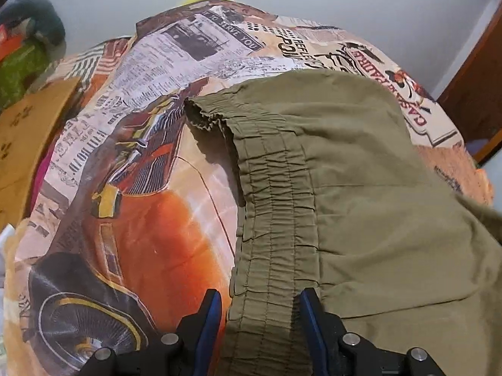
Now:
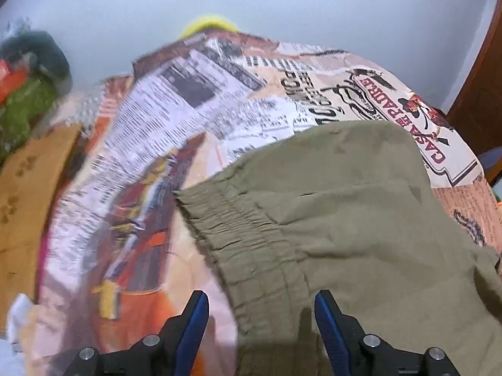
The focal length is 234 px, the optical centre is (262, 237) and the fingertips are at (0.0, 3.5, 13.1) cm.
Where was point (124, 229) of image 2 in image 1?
[128, 145]
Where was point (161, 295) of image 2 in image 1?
[165, 194]
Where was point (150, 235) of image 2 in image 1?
[154, 149]
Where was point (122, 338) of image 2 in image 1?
[119, 236]
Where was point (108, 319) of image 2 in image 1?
[106, 217]
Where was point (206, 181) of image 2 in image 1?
[214, 93]
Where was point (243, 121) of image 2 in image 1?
[245, 67]
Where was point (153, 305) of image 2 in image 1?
[156, 203]
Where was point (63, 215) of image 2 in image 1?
[68, 131]
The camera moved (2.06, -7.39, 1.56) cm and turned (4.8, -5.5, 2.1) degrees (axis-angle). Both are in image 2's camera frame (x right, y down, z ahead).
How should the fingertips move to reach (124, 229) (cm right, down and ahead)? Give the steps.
Match in image 1: (128, 145)
Lens distortion: too large to triangulate
Depth by eye ≈ 23.7 cm
Right of the camera ≈ -16.0 cm
Down from the camera ≈ -0.9 cm
From the fingertips = (right, down, depth) - fingertips = (-16.0, -0.9, 23.7) - (0.0, 3.5, 13.1) = (-16.0, -4.4, 10.6) cm
Would the fingertips close on that exact spot? no
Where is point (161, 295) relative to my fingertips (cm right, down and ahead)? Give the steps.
Match in image 1: (165, 194)
Lens distortion: too large to triangulate
Depth by eye ≈ 19.6 cm
Right of the camera ≈ -9.2 cm
Down from the camera ≈ 5.3 cm
From the fingertips = (right, down, depth) - fingertips = (-9.2, 5.3, 19.6) - (0.0, 3.5, 13.1) = (-9.2, 1.8, 6.5) cm
Would the fingertips close on that exact spot? no
